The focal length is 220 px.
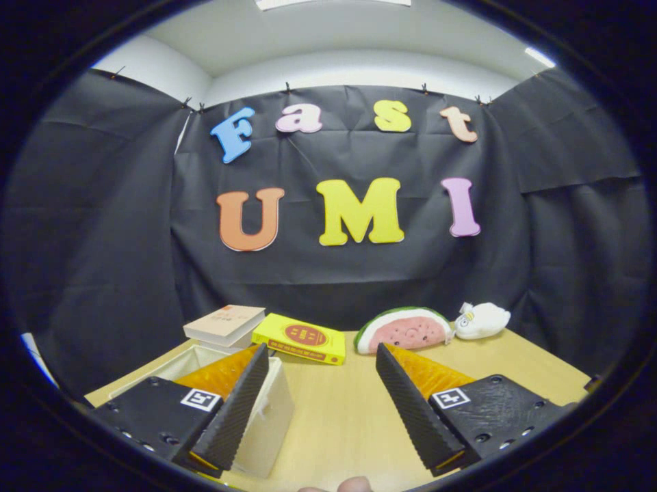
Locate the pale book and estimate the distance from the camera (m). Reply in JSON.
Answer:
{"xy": [225, 324], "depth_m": 0.561}

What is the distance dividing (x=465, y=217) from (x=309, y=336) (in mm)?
848

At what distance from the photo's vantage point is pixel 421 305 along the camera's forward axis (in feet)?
2.86

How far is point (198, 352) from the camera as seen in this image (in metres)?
0.33

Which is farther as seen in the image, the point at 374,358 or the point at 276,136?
the point at 276,136

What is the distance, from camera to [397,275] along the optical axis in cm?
87.4

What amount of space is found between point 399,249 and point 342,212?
29.3cm

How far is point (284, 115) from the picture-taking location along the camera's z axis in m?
0.92

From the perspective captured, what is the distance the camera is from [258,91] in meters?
0.91

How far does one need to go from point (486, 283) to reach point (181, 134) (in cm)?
183.2

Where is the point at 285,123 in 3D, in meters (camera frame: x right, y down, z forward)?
(-0.215, -0.700, 0.916)

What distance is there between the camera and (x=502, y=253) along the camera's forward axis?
0.81m

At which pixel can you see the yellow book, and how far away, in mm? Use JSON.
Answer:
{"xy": [299, 338], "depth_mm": 559}

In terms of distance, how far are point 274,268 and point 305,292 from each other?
0.17 meters

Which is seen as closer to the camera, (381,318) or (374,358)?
(374,358)

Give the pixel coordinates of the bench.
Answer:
[343,417]

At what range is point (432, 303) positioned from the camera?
2.854 feet

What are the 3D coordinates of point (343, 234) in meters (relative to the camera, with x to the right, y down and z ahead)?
(0.063, -0.054, 0.909)

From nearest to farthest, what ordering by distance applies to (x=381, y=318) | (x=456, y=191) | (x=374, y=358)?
(x=374, y=358)
(x=381, y=318)
(x=456, y=191)

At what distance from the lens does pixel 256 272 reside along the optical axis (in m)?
0.92
